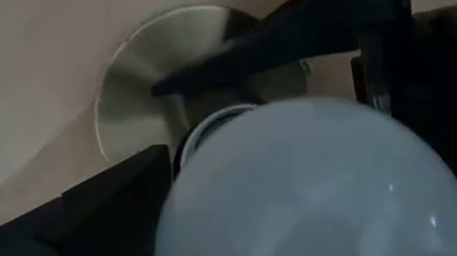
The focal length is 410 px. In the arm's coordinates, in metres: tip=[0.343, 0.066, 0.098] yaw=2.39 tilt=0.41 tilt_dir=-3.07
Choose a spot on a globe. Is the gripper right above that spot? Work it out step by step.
Globe: at (321, 207)
Where the gripper would land: (294, 158)
Gap right in the picture: about -0.014 m (as if seen from straight overhead; perspective puts the point's pixel right of the landing spot)
Gap up in the picture: about 0.003 m
Picture right, in the arm's axes = (cos(yaw), sin(yaw)) = (cos(2.39), sin(2.39)) = (-0.731, 0.683)
Picture up, in the arm's axes = (-sin(yaw), cos(yaw)) = (-0.683, -0.731)
Move = gap right * picture right + gap up * picture up = -0.014 * (-0.731, 0.683) + 0.003 * (-0.683, -0.731) = (0.008, -0.012) m
Goal = tip + move = (0.343, 0.066) + (0.008, -0.012) = (0.351, 0.054) m
Distance to move = sqrt(0.008^2 + (-0.012)^2) = 0.014 m
Lined up (within 0.02 m)? 0.014 < 0.02, so yes
